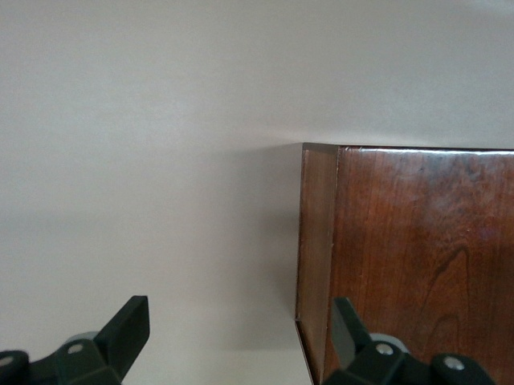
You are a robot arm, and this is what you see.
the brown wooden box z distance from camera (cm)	35.9
